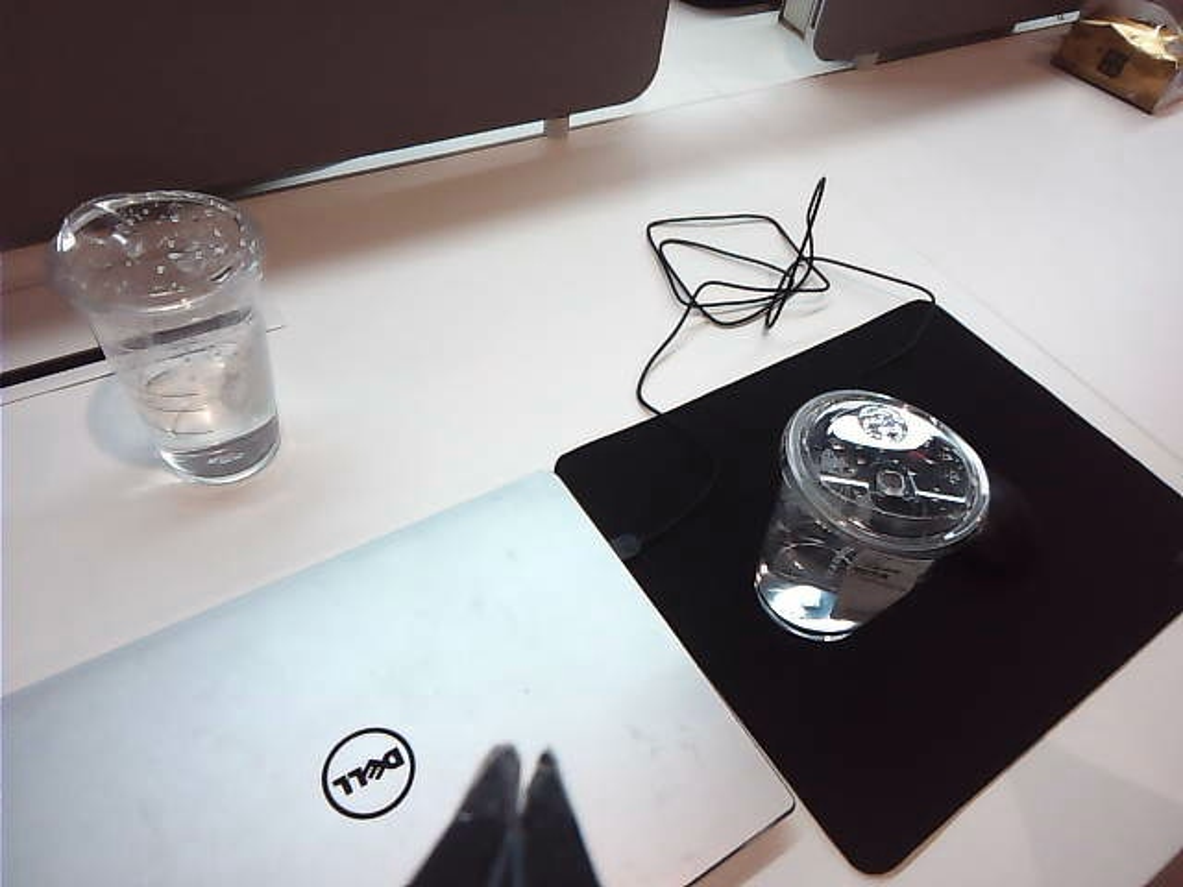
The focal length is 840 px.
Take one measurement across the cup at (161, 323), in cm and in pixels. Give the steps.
Actual size ≈ 15.6 cm
Opposite edges: (150, 193), (175, 471)
Apparent size = √((175 − 150)² + (471 − 193)²) = 279 px
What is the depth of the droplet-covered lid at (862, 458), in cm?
37.5
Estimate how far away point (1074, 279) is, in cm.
73.1
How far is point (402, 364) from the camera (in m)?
0.575
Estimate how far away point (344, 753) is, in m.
0.386
